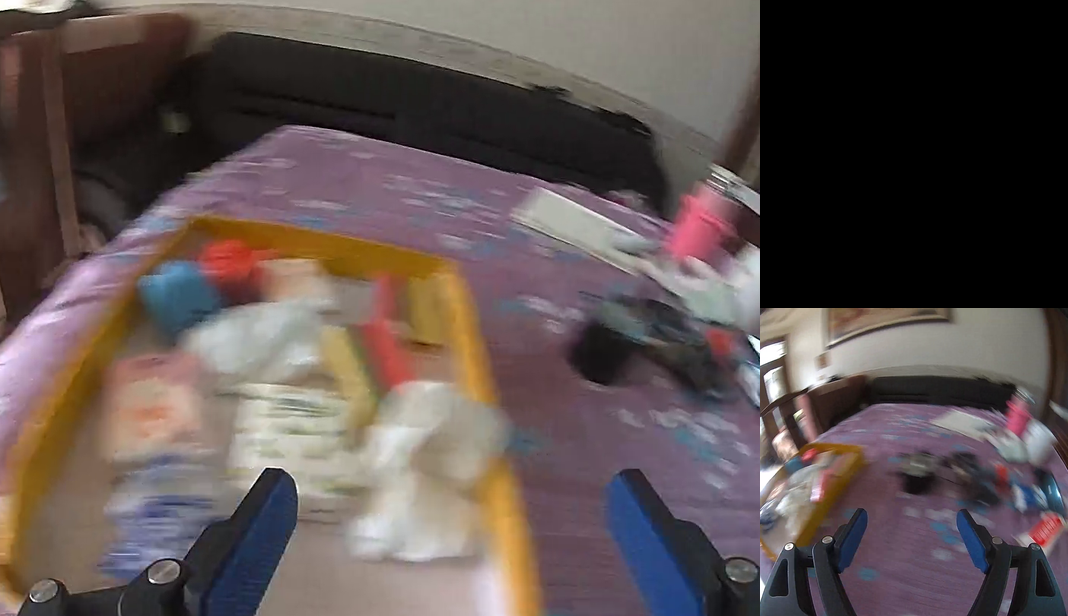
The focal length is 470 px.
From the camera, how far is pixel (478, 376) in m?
0.28 m

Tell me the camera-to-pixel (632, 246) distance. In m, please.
0.62 m

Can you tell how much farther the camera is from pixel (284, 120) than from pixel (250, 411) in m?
1.29 m

